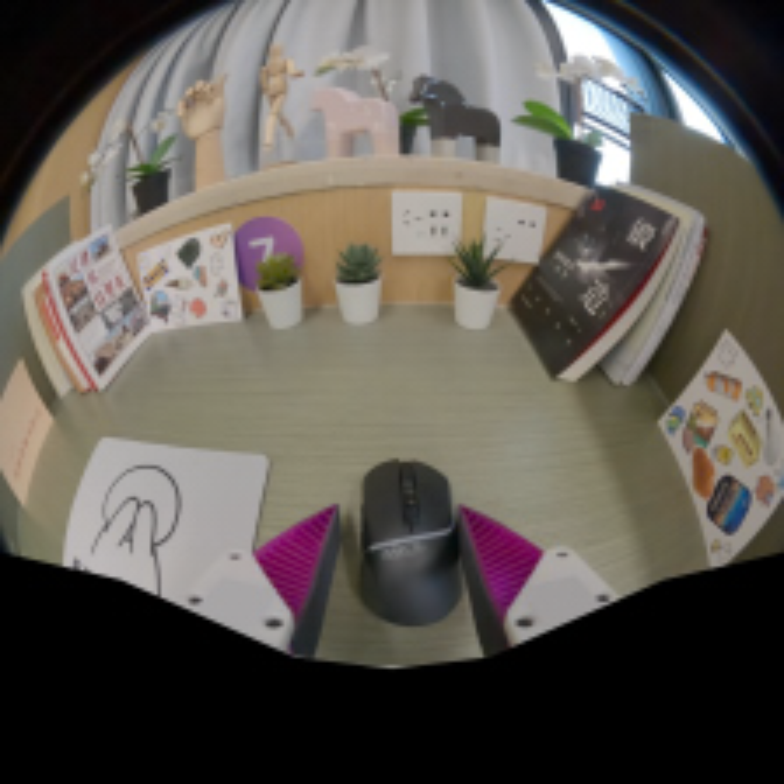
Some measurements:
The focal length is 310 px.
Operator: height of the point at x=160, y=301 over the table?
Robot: 50 millimeters
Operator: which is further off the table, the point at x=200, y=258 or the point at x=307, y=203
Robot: the point at x=307, y=203
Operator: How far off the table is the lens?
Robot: 197 millimeters
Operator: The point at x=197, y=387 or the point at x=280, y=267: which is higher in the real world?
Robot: the point at x=280, y=267
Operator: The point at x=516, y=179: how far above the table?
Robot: 191 millimeters
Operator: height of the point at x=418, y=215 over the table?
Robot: 127 millimeters
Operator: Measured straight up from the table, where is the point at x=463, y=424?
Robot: 0 millimeters
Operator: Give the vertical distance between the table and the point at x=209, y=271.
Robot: 81 millimeters
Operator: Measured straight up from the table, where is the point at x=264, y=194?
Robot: 174 millimeters
